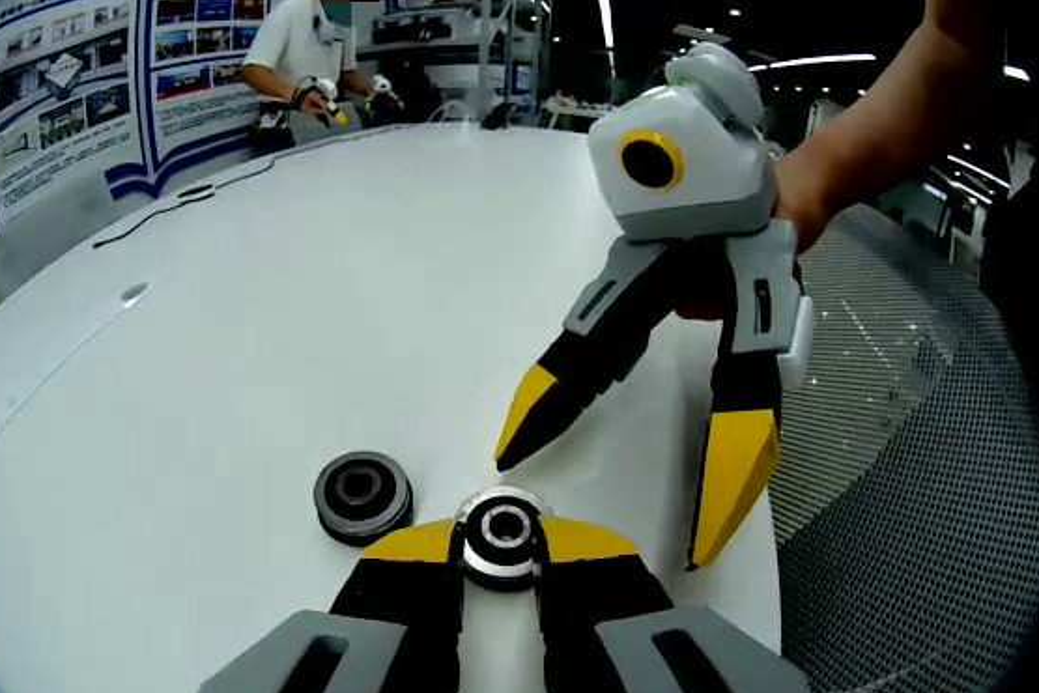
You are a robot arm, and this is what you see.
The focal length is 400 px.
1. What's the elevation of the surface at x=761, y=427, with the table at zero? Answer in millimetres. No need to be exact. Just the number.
85
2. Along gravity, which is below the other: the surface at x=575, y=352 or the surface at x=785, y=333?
surface at x=575, y=352
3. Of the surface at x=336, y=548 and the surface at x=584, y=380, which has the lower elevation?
surface at x=336, y=548
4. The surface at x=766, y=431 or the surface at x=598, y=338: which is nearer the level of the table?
surface at x=598, y=338
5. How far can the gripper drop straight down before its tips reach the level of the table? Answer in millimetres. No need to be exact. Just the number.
43
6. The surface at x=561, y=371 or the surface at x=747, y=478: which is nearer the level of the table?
surface at x=561, y=371
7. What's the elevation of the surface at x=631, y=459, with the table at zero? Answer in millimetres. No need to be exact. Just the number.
0
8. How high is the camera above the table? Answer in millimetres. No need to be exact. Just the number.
158
